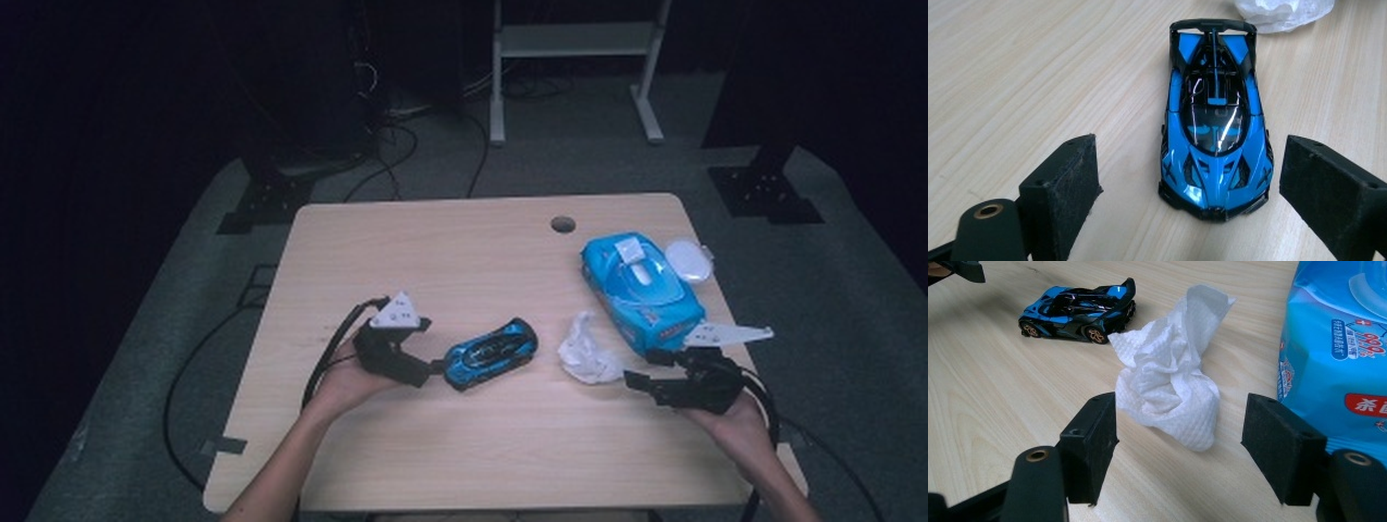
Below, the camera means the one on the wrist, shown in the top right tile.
The distance between the camera and the car at column 1216, row 127 comes out to 6 inches.
Depth comparison of the surface at column 1332, row 110 and the surface at column 999, row 0: the farther is the surface at column 999, row 0.
The distance from the car at column 1216, row 127 to the surface at column 1332, row 110 is 4 inches.
